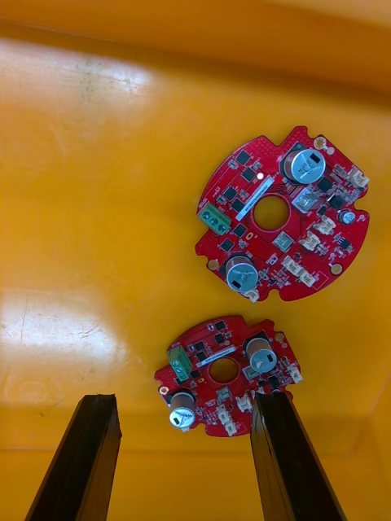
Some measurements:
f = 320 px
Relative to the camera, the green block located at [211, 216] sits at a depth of sixteen centimetres.
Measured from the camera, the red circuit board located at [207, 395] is twenty-one centimetres away.
